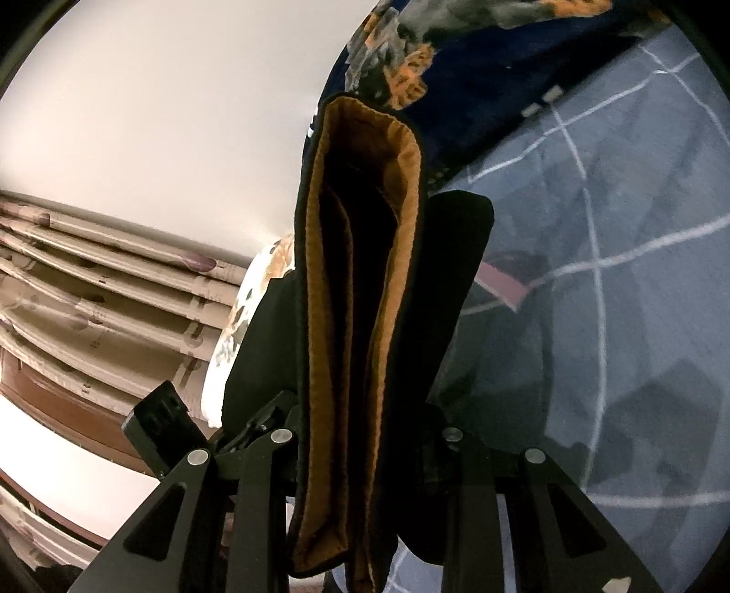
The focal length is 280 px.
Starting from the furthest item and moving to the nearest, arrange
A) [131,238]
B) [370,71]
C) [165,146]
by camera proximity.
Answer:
[131,238]
[165,146]
[370,71]

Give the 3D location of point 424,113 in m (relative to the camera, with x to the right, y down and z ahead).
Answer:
(0.055, -0.178, 0.205)

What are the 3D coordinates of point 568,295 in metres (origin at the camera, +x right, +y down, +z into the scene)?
(0.116, -0.009, 0.129)

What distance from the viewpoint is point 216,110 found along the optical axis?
0.395 metres

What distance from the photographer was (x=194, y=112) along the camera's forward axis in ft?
1.278

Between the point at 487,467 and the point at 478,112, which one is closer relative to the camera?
the point at 487,467

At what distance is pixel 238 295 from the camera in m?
0.826

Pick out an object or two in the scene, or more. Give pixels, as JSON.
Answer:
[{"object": "pants", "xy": [356, 319]}]

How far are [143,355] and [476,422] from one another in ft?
3.664

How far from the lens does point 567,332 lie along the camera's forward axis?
12.5 centimetres

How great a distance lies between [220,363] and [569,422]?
81.0 cm

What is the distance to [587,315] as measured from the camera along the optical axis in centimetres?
11.6

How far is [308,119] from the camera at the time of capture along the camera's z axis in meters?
0.420

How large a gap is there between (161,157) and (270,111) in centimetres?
36.4

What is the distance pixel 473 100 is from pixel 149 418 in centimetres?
37.8

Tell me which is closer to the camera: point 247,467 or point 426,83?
point 247,467

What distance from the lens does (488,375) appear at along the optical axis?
0.170 meters

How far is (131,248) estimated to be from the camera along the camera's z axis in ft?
2.576
